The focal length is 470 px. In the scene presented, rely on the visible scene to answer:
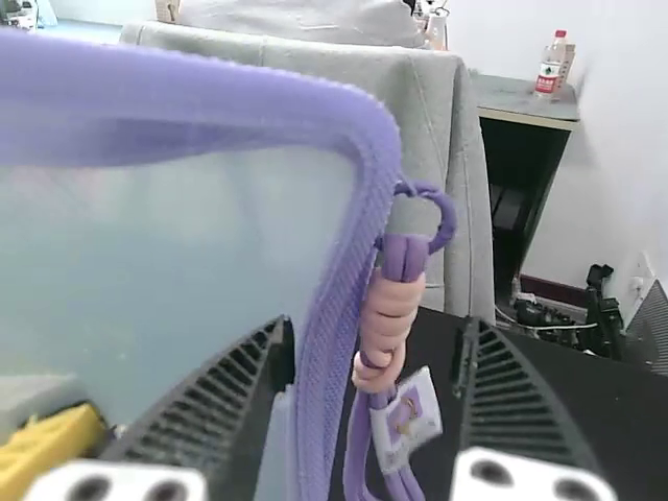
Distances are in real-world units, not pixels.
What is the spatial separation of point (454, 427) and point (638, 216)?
4.717 ft

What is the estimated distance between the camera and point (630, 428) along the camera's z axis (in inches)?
16.24

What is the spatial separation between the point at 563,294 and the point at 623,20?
3.093ft

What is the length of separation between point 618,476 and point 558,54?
1.563m

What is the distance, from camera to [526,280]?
6.119ft

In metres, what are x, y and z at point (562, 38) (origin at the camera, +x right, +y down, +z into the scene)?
(0.720, -0.703, 1.559)

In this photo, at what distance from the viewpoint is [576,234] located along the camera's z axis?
5.575 feet

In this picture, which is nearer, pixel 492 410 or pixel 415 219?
pixel 492 410

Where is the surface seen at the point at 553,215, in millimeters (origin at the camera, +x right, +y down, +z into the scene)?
(770, -130, 1732)

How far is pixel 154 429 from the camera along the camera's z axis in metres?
0.088

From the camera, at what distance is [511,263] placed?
1846 millimetres

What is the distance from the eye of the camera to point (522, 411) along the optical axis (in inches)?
3.59

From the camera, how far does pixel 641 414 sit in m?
0.426

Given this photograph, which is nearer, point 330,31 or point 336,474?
point 336,474

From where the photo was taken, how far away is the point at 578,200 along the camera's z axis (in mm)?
1656

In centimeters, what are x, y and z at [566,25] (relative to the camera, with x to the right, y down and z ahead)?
(74.4, -75.4, 157.9)

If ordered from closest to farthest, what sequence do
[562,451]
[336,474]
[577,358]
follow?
1. [562,451]
2. [336,474]
3. [577,358]

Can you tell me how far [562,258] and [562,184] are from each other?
0.281 meters

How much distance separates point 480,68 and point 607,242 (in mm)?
803

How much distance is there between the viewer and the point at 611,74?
1493 millimetres

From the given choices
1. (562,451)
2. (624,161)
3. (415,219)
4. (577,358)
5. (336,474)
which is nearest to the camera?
(562,451)

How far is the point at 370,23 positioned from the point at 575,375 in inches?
23.62

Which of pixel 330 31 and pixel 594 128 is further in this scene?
pixel 594 128
